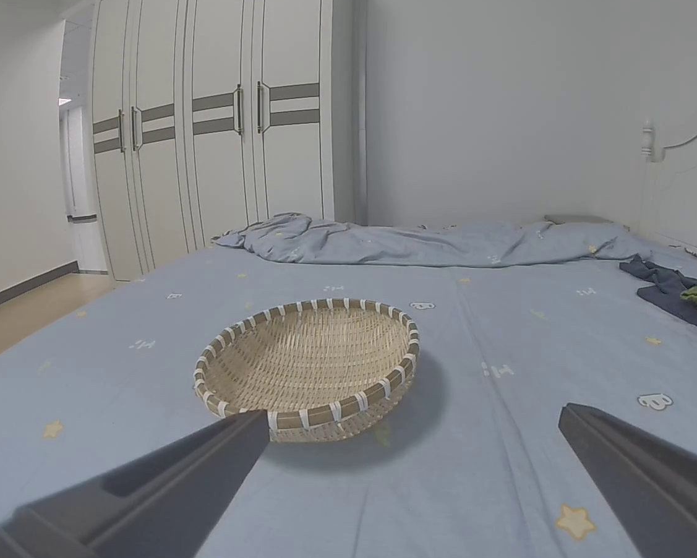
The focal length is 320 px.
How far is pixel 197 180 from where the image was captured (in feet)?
5.11

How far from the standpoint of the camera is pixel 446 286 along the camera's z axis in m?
0.75

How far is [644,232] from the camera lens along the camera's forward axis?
43.57 inches

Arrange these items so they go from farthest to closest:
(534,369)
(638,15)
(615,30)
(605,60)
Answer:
1. (605,60)
2. (615,30)
3. (638,15)
4. (534,369)

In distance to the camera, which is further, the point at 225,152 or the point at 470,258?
the point at 225,152

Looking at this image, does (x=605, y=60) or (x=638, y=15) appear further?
(x=605, y=60)

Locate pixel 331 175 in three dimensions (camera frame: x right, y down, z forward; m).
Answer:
(-0.084, -0.468, 1.432)

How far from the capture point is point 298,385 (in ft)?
1.45

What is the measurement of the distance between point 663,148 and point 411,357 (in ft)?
5.15

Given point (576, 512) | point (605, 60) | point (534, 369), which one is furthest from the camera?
point (605, 60)

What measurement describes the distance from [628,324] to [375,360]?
1.652 feet

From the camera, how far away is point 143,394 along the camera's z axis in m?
0.43

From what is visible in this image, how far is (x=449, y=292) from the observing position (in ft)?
2.33

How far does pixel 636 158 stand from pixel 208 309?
6.222 feet

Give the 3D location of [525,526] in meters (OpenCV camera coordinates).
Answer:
(0.140, 0.218, 0.207)

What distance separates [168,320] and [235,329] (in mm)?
308

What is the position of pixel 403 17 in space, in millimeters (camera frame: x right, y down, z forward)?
(260, -1524, 1510)

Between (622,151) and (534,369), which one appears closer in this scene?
(534,369)

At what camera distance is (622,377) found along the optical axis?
0.35 m

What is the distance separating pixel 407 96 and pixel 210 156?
3.708ft

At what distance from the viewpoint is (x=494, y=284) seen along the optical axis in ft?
2.40

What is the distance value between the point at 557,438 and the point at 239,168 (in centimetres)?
159.6

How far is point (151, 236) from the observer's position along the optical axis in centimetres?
172.3
